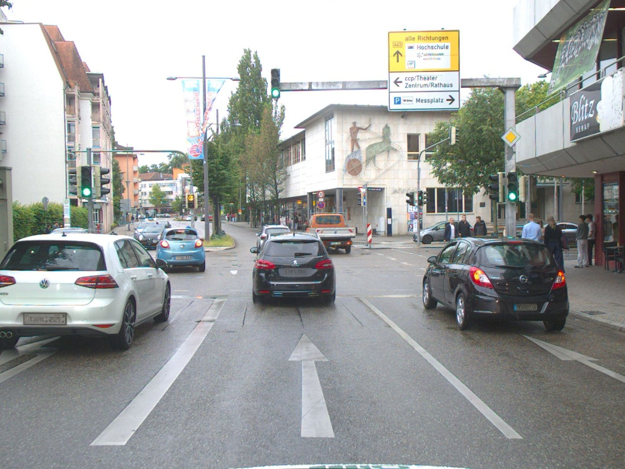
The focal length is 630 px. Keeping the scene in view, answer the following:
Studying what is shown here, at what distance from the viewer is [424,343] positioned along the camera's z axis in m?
8.75

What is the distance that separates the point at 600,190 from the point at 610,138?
8622 millimetres

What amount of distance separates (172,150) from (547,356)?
104 feet

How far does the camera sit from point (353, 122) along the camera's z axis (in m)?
50.3

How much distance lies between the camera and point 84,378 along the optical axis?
24.8 ft

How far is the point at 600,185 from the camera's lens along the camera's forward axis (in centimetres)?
2129

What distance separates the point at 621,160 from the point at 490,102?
22.2 metres

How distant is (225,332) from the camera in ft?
32.4

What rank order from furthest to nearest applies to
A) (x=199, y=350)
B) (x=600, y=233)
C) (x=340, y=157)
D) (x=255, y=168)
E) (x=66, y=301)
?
(x=255, y=168), (x=340, y=157), (x=600, y=233), (x=199, y=350), (x=66, y=301)

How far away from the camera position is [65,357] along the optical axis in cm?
774

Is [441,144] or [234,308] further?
[441,144]

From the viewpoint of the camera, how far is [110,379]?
770 centimetres

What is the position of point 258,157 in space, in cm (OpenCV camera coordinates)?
(-651, -880, 7541)

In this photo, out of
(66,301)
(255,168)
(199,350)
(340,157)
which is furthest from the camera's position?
(255,168)

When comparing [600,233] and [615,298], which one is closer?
[615,298]

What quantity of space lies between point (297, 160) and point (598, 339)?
207ft

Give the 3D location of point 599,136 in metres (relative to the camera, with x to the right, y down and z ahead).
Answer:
(6.40, -2.08, 13.95)

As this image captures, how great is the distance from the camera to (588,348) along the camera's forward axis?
8.66 metres

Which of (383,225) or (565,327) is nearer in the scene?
(565,327)

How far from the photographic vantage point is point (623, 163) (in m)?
16.8

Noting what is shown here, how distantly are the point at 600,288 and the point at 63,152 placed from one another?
6429 centimetres

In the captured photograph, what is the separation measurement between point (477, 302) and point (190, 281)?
1096 cm

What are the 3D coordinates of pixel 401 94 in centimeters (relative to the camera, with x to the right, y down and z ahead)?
(257, -385, 1821)
